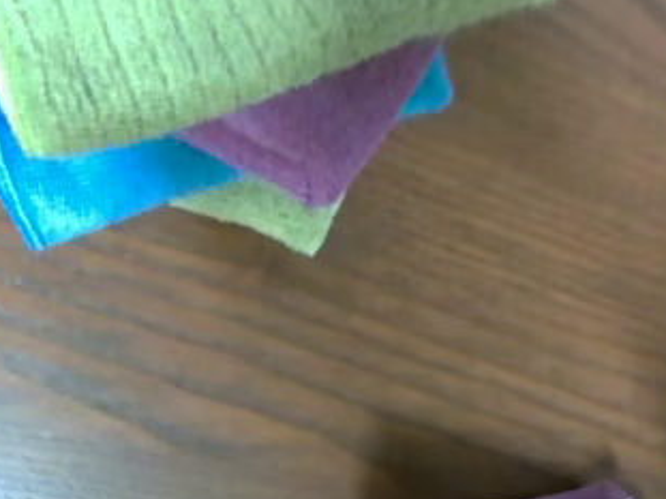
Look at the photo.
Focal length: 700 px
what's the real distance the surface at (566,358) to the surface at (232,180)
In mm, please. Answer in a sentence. The surface at (566,358) and the surface at (232,180) are 162 millimeters apart.
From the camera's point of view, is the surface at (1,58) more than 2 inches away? yes
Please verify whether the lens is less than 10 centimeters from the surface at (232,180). no
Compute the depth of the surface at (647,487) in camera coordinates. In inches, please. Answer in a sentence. The estimated depth of the surface at (647,487) from the camera is 11.7 inches.
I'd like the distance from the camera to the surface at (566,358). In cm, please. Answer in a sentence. Relative to the camera, the surface at (566,358) sits at a depth of 28.8 centimeters.
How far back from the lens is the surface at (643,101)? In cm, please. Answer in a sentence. The distance from the camera to the surface at (643,101) is 30.5 centimeters.
